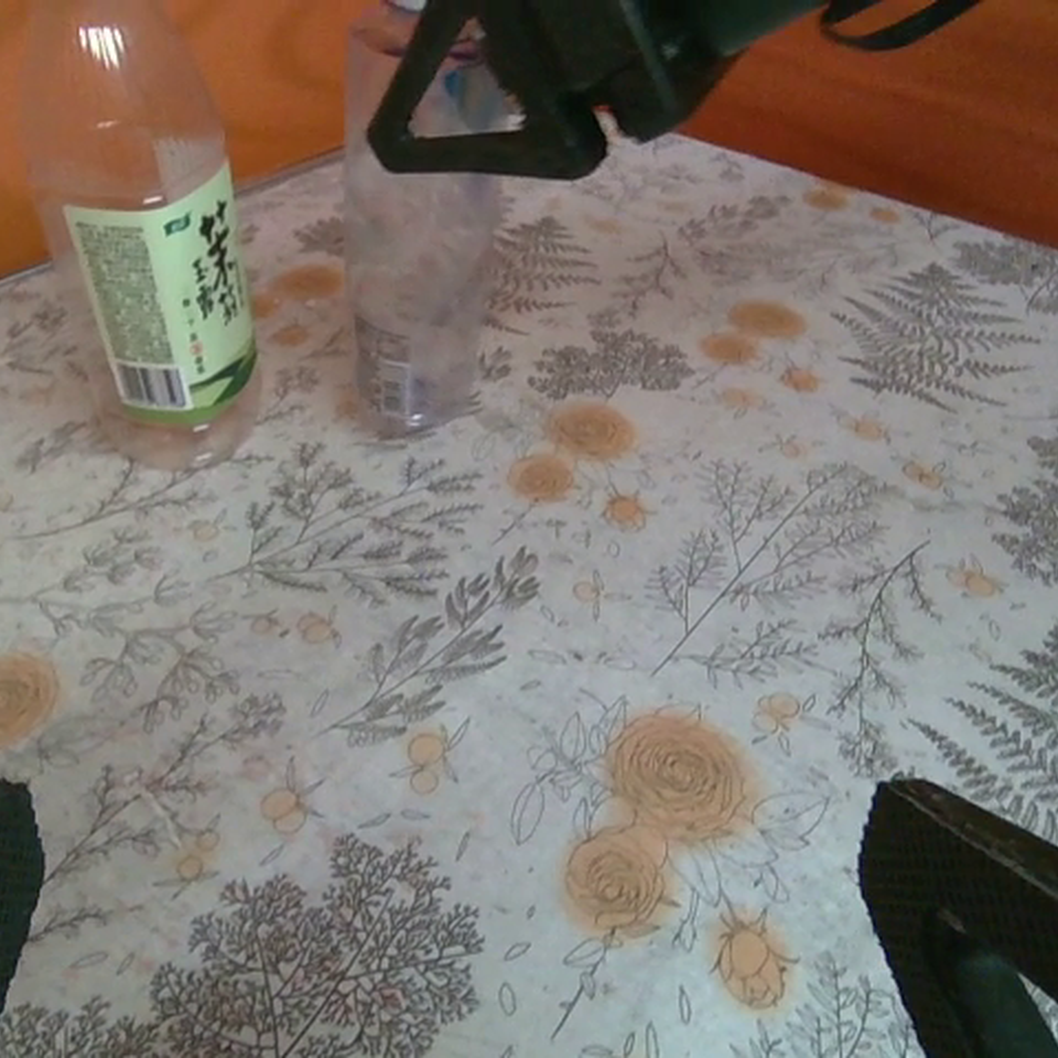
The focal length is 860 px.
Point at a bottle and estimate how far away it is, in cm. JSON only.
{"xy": [120, 122], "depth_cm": 27.1}
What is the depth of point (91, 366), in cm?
34.0
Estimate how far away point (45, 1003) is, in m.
0.21
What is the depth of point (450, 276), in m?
0.34
